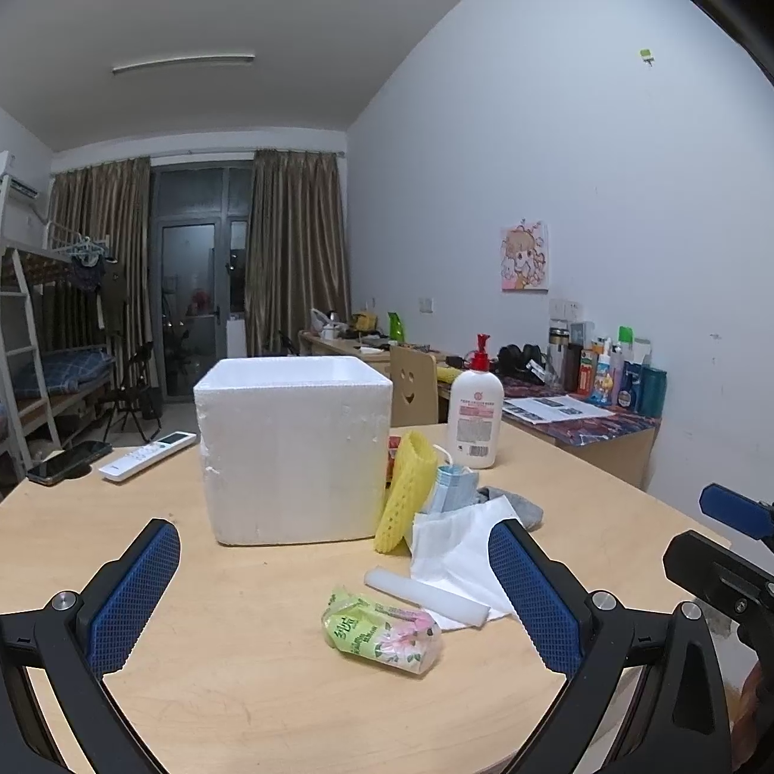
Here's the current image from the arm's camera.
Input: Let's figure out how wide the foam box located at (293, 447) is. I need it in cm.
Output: 16.6 cm
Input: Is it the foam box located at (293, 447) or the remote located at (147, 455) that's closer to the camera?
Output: the foam box
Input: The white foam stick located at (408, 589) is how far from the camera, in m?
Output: 0.269 m
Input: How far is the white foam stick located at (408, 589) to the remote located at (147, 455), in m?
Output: 0.421 m
